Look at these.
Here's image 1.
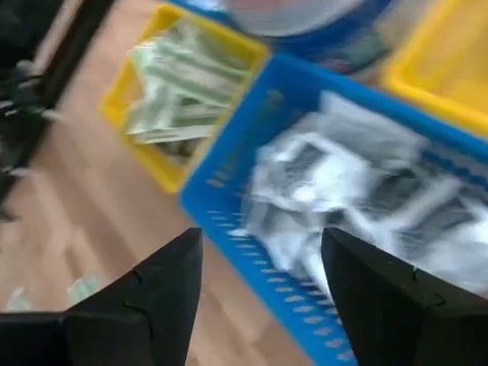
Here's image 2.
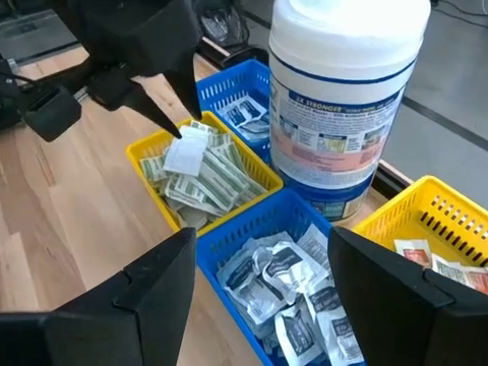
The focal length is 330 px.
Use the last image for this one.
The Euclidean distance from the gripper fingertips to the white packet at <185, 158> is 24 cm.
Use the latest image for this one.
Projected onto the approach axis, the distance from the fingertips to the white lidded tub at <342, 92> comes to 13 cm.
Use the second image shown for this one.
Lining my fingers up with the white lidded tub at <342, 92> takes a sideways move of 6 cm to the right.
